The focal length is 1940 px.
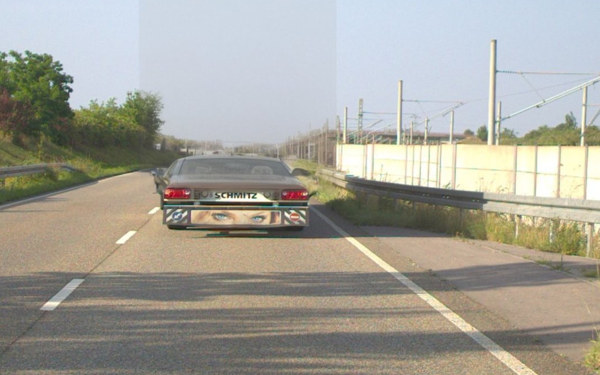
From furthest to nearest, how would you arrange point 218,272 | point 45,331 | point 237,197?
point 237,197
point 218,272
point 45,331

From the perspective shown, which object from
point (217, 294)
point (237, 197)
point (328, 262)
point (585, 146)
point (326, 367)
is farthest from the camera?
point (585, 146)

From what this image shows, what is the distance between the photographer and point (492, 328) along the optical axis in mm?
15416

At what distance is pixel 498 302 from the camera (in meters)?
18.0

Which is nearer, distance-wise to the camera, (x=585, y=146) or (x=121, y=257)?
(x=121, y=257)

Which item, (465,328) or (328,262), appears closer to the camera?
(465,328)

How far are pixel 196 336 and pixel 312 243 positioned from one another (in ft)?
42.0

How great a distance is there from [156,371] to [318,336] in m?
2.52

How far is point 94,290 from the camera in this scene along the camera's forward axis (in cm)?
1867

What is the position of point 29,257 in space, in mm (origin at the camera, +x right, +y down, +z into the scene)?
(-3312, 860, 23787)

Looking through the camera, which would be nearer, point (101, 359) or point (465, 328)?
point (101, 359)

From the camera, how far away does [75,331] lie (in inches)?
585

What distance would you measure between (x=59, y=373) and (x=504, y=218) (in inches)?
793

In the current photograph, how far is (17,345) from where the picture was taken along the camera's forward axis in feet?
45.5

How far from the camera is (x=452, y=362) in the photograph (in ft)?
43.8

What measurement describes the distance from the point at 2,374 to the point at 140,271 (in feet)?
30.5

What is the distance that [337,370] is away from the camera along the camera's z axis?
12.6m

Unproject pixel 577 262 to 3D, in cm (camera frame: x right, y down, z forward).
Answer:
(311, 84, 2197)

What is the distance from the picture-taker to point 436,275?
2136cm

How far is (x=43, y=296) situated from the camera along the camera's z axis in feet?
58.8

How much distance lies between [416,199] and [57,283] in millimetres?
21460

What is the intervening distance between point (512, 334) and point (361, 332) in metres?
1.15

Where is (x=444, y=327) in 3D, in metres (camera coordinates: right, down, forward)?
(1.15, 1.10, 15.53)
